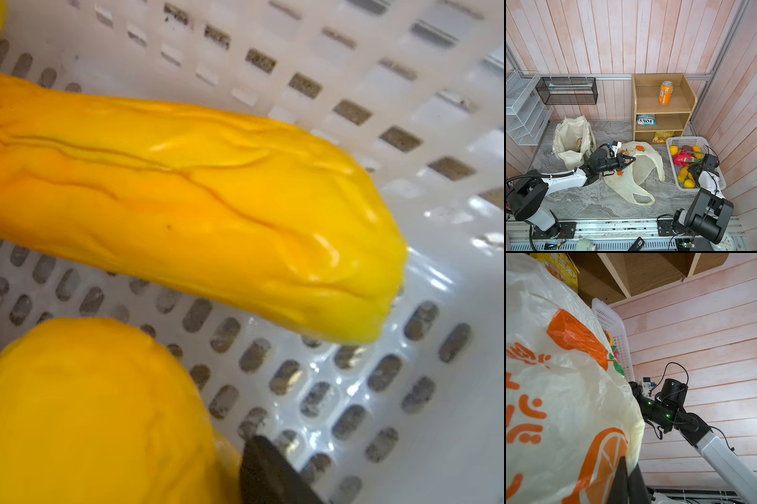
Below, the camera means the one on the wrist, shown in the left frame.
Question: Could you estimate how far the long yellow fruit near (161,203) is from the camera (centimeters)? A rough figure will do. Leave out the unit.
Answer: 9

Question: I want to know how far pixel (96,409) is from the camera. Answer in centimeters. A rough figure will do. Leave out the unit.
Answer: 7

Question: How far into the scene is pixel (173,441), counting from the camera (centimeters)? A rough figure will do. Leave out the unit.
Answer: 8

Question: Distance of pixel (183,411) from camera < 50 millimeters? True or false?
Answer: false

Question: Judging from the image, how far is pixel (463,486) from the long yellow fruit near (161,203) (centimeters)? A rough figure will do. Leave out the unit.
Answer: 10

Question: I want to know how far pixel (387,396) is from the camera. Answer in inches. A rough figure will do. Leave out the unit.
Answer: 5

